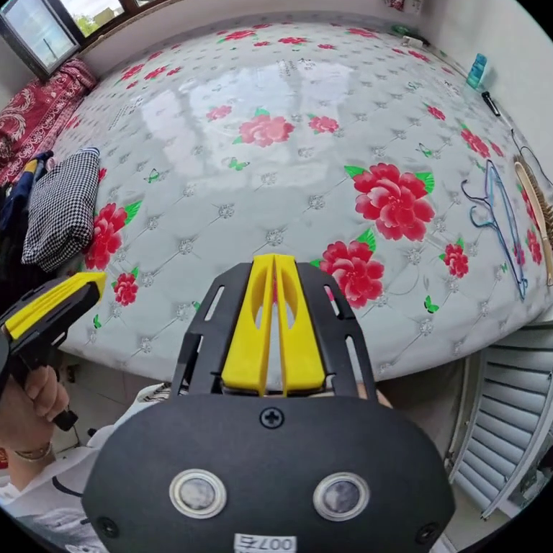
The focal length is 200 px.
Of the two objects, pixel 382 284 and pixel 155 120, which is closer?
pixel 382 284

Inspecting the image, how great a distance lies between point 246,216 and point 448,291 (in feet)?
1.42

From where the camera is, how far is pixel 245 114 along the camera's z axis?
0.43 m

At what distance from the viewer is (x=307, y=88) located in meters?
0.44

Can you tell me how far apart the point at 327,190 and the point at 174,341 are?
1.348 ft

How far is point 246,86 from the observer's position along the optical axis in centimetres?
46.2

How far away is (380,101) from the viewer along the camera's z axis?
1.368ft

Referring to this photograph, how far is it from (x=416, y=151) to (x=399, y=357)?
47.2 cm

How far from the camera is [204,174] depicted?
402 mm

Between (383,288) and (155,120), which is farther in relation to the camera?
(155,120)

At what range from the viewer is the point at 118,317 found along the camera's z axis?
35.6 cm

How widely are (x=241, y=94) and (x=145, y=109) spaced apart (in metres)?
0.41

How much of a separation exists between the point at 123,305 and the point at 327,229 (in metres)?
0.45

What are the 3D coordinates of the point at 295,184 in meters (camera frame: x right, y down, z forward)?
(0.039, -0.182, 0.381)

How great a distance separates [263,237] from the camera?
0.37 meters

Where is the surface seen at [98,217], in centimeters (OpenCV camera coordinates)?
(-49.2, -15.7, 41.7)

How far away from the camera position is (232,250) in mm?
365

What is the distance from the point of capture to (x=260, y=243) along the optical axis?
14.33 inches

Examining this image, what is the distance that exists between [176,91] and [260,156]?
1.797 feet

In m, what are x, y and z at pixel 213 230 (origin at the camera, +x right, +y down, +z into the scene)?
(-0.121, -0.087, 0.375)
